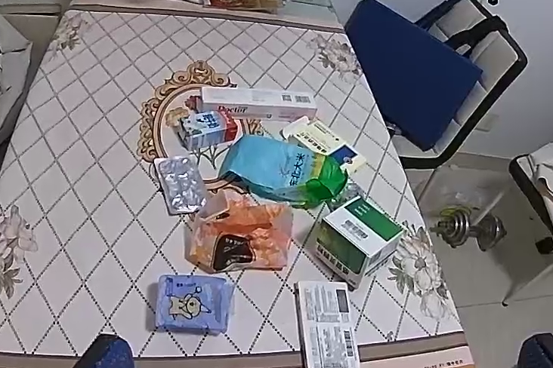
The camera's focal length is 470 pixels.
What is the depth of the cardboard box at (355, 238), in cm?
64.3
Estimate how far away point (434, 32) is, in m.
1.41
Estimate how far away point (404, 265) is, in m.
0.69
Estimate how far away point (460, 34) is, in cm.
131.1
